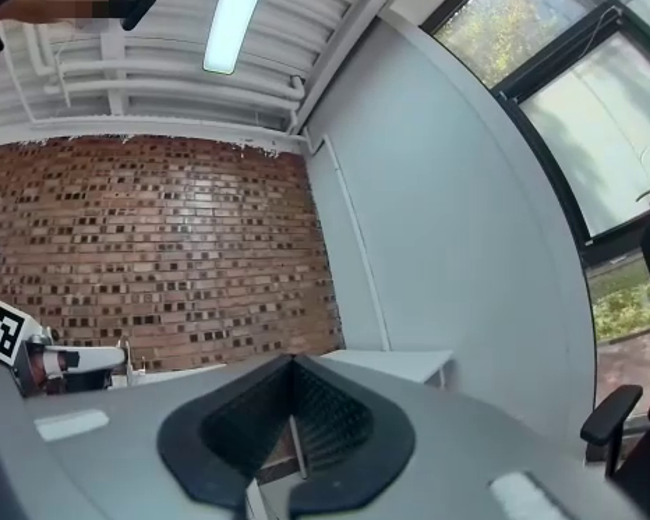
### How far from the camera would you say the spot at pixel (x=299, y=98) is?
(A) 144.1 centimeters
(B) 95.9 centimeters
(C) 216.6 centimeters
(A) 144.1 centimeters

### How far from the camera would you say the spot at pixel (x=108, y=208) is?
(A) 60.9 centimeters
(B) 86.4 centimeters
(B) 86.4 centimeters

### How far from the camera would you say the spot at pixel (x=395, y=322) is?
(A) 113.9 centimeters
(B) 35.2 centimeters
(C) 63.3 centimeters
(A) 113.9 centimeters

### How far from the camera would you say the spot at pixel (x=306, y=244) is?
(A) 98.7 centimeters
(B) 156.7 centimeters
(B) 156.7 centimeters

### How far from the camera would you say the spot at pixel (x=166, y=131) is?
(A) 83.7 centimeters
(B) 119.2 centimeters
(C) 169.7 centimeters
(B) 119.2 centimeters

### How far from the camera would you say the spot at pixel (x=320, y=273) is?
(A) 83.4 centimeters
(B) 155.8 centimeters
(B) 155.8 centimeters

